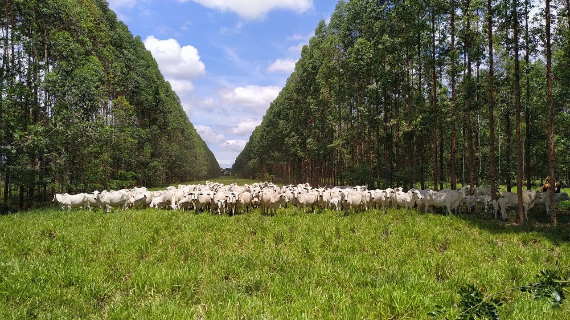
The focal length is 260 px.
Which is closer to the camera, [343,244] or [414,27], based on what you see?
[343,244]

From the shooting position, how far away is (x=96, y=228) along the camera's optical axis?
9086mm

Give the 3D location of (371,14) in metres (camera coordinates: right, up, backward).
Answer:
(6.99, 11.84, -20.95)

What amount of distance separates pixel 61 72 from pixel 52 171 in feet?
23.0

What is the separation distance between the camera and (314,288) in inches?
199

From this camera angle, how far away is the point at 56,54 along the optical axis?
19609 millimetres

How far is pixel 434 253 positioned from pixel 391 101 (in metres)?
18.3

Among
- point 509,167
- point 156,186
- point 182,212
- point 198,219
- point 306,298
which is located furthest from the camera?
point 156,186

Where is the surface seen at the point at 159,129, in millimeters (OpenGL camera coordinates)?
(-20652, 4980, -42375)

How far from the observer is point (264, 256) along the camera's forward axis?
660cm

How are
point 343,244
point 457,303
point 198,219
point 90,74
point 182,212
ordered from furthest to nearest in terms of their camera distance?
point 90,74 > point 182,212 > point 198,219 > point 343,244 > point 457,303

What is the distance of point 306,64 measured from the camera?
109 feet

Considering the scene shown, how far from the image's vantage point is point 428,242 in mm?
8094

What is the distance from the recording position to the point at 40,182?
17344mm

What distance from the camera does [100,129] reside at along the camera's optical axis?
2014cm

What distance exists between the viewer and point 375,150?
35438 millimetres

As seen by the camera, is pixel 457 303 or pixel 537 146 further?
pixel 537 146

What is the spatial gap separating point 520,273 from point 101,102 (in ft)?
106

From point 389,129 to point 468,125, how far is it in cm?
1037

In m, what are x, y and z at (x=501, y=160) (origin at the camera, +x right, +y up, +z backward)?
(24.40, 0.00, -29.05)

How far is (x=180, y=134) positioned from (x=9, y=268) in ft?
183

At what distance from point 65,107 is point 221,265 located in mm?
19622

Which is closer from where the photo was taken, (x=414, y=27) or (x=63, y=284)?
(x=63, y=284)
